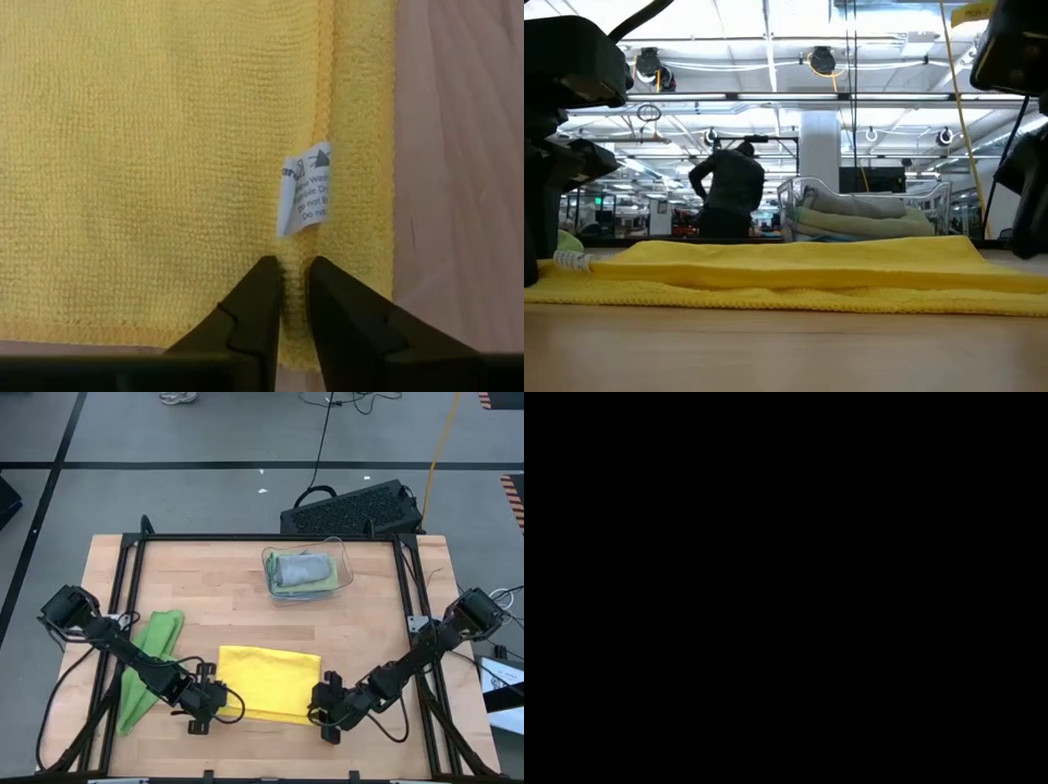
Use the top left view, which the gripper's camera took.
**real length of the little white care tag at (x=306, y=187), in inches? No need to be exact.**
1 in

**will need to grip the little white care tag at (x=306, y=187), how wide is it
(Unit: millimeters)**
14 mm

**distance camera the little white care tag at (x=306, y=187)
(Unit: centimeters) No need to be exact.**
11 cm

